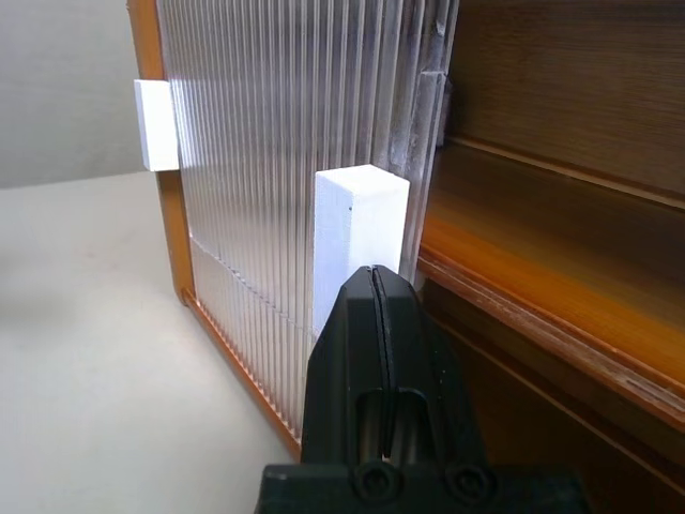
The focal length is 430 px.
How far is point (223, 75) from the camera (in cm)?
18.0
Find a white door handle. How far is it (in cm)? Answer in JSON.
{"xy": [359, 241], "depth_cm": 10.4}
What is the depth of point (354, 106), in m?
0.118
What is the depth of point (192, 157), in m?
0.234
